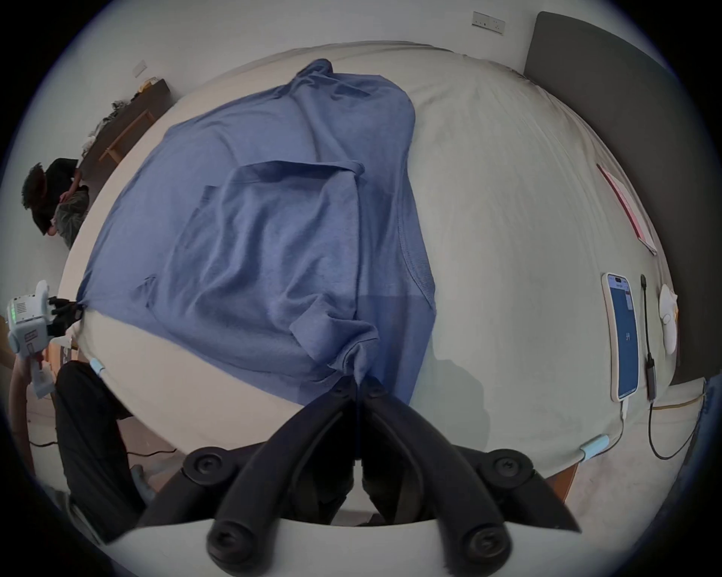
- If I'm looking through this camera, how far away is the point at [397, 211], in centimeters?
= 17.1
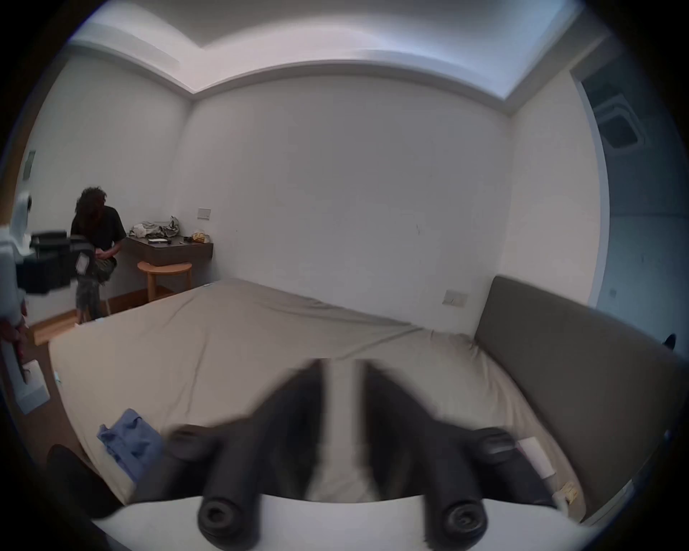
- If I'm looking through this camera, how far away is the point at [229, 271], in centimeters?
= 156.9
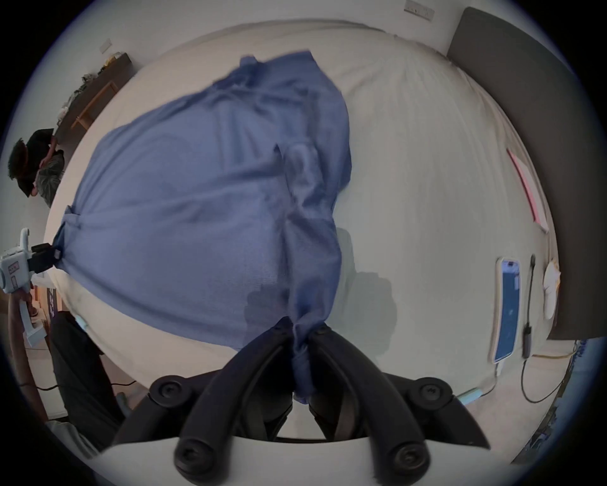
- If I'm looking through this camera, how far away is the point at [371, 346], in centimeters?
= 14.7
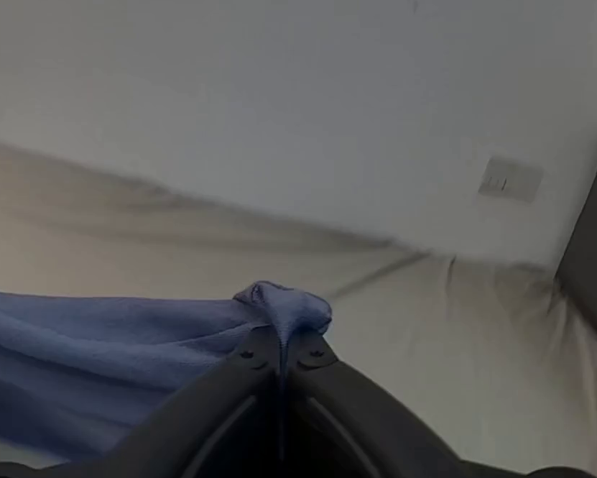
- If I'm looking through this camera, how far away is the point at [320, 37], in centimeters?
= 89.1
